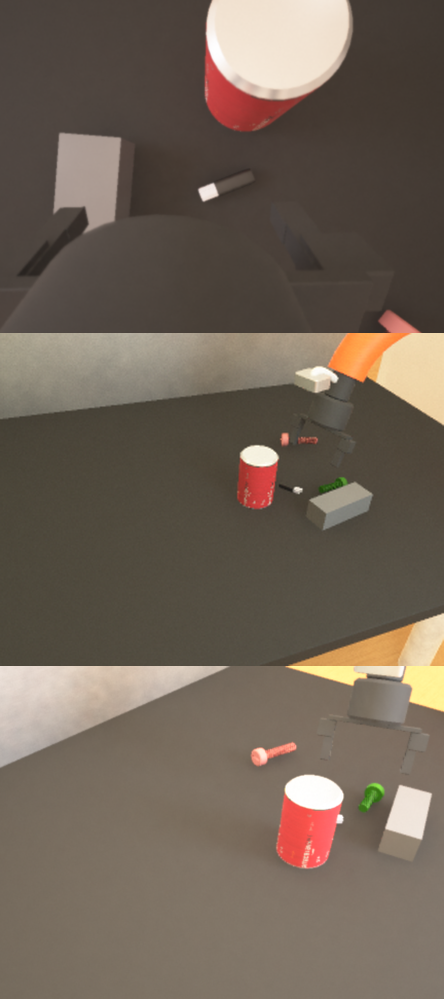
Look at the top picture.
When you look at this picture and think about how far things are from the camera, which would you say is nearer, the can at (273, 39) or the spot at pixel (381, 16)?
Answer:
The can at (273, 39).
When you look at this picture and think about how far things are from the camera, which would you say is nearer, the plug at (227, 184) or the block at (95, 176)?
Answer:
The block.
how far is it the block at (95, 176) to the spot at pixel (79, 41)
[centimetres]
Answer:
13.8 cm.
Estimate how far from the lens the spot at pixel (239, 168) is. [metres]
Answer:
0.246 m.
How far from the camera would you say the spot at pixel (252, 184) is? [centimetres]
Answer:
24.6 cm.
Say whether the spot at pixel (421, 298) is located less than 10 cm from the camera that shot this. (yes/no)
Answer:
No.
